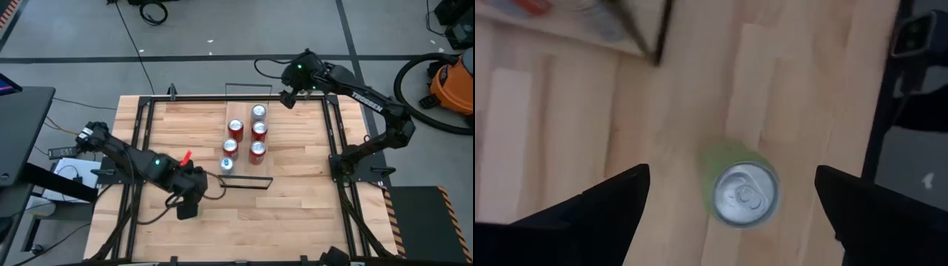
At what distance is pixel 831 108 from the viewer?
1.025 feet

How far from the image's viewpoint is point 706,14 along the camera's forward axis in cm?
28.6

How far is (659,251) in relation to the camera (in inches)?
11.91

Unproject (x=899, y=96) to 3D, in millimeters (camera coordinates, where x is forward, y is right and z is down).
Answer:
(307, 242, -50)

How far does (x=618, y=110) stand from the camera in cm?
28.5

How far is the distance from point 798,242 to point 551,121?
349 millimetres

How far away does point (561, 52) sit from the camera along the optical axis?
27.3 centimetres

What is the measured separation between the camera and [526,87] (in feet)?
0.893

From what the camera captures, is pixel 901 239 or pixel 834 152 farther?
pixel 834 152

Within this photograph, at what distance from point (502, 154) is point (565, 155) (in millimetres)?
70

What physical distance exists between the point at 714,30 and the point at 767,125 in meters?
0.134

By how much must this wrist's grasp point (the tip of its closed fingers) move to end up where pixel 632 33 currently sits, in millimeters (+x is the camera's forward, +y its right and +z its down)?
(124, -90, -119)

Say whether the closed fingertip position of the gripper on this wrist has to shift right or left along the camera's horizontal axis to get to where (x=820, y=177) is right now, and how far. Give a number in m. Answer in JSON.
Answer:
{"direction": "right", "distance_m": 0.037}

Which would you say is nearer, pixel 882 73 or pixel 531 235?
pixel 531 235

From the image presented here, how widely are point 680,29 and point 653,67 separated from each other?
54 mm

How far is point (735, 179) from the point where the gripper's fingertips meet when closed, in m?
0.072

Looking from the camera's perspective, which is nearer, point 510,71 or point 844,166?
point 510,71

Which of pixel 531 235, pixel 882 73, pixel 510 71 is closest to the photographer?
pixel 531 235

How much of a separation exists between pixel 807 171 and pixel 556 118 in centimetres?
31.8

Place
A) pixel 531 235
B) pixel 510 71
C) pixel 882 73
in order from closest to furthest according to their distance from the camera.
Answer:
1. pixel 531 235
2. pixel 510 71
3. pixel 882 73

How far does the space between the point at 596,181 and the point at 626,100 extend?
0.104m

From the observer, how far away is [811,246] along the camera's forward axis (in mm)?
325

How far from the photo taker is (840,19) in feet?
0.997

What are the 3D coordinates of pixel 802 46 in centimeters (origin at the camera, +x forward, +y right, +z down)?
(30.2, 11.4, -11.2)

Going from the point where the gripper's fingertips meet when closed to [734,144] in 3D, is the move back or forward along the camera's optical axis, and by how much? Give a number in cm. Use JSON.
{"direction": "forward", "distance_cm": 19.3}

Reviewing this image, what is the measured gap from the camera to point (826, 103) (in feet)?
1.021

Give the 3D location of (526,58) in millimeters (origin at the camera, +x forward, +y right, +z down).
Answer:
(270, -213, -87)
